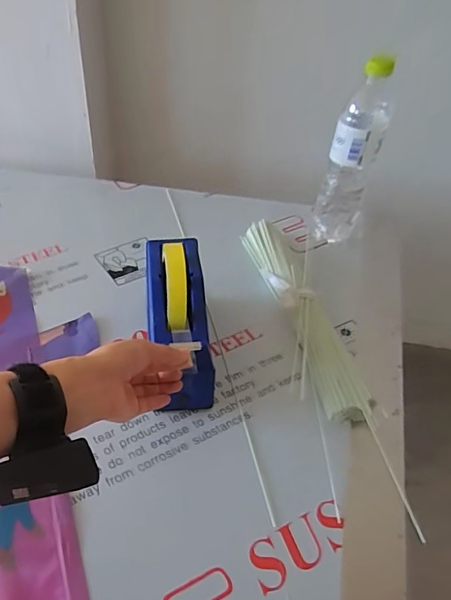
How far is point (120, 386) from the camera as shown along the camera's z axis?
0.368 m

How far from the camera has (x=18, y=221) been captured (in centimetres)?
84.9

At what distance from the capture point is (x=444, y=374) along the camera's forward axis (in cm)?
123.6

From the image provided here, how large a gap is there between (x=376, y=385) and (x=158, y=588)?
0.353 meters

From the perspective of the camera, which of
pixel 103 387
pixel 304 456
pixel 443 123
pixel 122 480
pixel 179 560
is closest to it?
pixel 103 387

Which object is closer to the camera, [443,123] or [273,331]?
[273,331]

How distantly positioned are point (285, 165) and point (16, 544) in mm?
965

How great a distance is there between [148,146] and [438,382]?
890 mm

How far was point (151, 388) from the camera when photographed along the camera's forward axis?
0.472 meters

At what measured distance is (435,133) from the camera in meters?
1.193

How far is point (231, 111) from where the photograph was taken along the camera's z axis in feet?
3.489

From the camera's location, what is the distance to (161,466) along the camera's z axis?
0.469 m

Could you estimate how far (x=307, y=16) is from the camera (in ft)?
2.980

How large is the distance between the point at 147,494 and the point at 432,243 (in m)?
1.090

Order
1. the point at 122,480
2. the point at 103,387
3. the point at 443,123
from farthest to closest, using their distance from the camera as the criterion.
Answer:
the point at 443,123, the point at 122,480, the point at 103,387

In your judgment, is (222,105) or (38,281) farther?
(222,105)

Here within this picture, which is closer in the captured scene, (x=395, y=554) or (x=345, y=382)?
(x=395, y=554)

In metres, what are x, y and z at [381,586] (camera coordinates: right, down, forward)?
(0.140, 0.257, 0.399)

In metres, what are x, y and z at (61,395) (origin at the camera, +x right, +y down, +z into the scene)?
(-0.118, 0.069, 0.315)

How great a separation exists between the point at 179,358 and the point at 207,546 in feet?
0.598

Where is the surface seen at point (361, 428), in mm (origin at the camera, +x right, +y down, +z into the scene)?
(156, 157, 566)

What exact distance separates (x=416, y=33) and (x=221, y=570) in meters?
0.975

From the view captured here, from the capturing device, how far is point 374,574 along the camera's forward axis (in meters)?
0.409
